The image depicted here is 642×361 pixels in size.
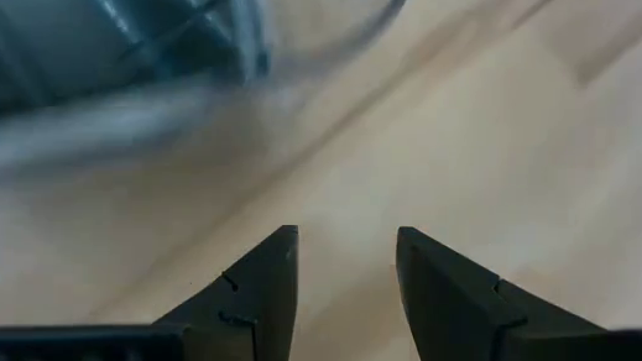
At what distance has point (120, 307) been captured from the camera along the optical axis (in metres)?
0.16

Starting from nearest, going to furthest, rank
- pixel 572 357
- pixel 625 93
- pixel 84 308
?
pixel 572 357 → pixel 84 308 → pixel 625 93

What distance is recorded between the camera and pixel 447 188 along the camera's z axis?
188 mm

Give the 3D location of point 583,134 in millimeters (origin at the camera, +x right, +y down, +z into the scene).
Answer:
(131, -23, 200)

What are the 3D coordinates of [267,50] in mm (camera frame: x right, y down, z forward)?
(-25, -60, 183)

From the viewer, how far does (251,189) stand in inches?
6.93

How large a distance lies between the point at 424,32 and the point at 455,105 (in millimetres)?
39

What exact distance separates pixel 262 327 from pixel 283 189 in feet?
0.38

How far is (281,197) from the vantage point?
6.99 inches

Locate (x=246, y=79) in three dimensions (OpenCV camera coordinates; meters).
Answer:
(-0.034, -0.046, 0.180)

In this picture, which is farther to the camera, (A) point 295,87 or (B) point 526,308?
(A) point 295,87

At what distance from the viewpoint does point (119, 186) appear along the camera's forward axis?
169 millimetres

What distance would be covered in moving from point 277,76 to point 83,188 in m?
0.10

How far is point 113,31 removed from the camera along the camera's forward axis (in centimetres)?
17.4

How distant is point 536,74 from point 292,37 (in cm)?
12.2

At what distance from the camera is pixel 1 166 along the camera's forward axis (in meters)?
0.16

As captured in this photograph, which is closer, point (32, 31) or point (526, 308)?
point (526, 308)

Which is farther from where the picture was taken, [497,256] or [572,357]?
[497,256]

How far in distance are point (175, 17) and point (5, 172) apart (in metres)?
0.10

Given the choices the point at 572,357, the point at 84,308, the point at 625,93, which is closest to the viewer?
the point at 572,357

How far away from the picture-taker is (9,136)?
0.16 metres

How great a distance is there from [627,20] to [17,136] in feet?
0.98

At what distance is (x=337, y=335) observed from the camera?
175 mm
